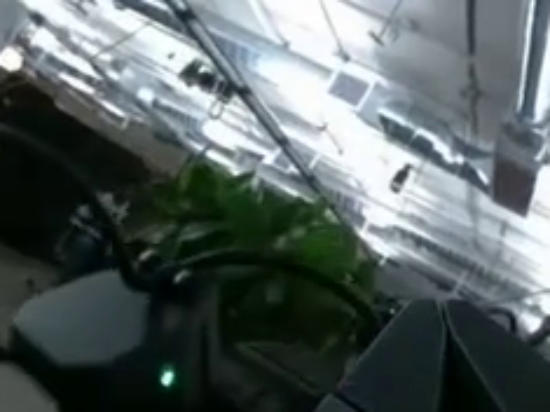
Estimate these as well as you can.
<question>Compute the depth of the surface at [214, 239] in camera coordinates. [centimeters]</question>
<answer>About 62.2 cm</answer>
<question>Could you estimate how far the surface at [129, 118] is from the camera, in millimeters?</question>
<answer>About 5671 mm</answer>
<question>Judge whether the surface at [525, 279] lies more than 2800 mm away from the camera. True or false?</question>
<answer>True</answer>
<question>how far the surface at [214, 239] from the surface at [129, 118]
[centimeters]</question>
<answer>About 518.5 cm</answer>
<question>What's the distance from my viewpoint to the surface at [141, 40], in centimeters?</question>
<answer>About 569.4 cm</answer>
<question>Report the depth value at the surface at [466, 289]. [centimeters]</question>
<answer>About 543.2 cm</answer>
